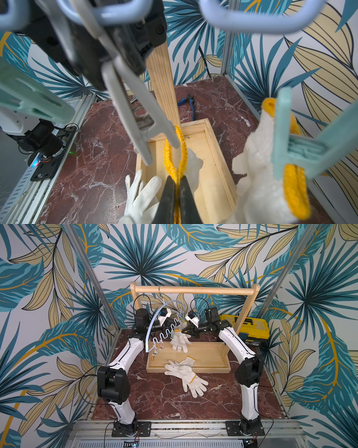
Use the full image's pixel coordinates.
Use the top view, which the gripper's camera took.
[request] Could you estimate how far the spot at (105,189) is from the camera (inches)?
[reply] Roughly 14.5 in
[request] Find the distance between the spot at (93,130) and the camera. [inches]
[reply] Roughly 20.7 in
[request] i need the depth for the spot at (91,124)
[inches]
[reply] Roughly 21.6 in
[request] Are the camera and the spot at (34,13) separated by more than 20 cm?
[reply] Nope
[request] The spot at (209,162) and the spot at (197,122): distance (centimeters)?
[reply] Roughly 12.0 cm
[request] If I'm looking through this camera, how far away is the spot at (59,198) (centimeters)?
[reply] Roughly 37.0 cm
